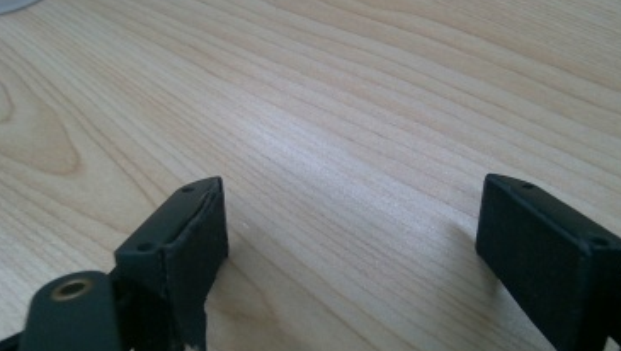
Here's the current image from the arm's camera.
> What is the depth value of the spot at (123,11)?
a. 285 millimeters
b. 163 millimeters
b. 163 millimeters
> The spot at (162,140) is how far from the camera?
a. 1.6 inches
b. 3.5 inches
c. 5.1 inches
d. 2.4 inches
c. 5.1 inches
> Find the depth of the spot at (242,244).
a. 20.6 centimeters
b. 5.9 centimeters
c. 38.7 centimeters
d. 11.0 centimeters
d. 11.0 centimeters
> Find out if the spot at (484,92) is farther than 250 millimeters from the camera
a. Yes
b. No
b. No
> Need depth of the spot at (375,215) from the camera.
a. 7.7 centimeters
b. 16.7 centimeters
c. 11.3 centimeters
c. 11.3 centimeters
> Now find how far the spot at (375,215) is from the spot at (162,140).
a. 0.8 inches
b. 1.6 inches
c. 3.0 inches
c. 3.0 inches
